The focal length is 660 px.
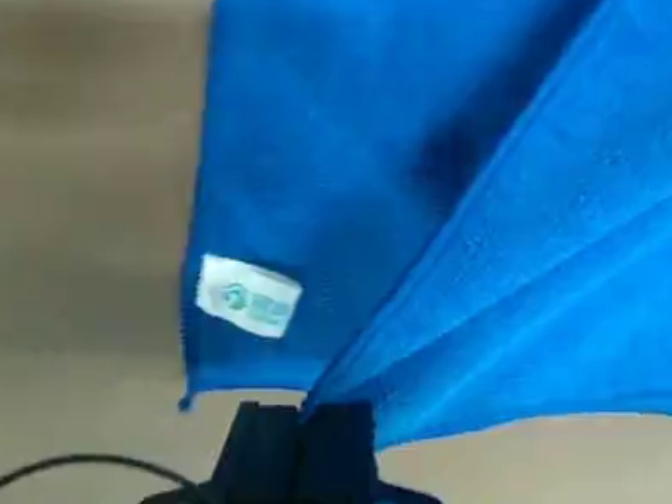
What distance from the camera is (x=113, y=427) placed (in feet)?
0.82

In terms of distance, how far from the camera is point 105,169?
0.668 feet

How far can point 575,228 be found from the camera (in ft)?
0.67

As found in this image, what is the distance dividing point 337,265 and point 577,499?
183mm

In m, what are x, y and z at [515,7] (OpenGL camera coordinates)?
(0.055, 0.075, -0.198)

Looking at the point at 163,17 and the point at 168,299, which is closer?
the point at 163,17

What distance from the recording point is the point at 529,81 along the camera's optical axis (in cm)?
21.1

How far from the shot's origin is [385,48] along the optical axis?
0.20m

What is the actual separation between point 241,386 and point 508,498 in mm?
144

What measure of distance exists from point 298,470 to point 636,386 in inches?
8.09

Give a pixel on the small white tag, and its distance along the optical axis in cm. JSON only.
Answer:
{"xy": [247, 301], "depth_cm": 22.7}

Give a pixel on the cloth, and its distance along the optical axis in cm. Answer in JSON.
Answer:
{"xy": [479, 33], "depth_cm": 20.0}

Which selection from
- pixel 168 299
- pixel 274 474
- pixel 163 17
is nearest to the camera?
pixel 274 474

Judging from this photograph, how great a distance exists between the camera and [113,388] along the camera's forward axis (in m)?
0.24

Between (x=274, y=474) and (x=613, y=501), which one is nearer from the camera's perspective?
(x=274, y=474)

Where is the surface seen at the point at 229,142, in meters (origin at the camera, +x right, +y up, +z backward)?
(-0.032, 0.034, -0.203)

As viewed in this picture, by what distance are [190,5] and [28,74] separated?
0.165 ft

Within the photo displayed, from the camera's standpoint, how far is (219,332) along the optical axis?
229 mm

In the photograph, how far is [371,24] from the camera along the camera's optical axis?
193mm
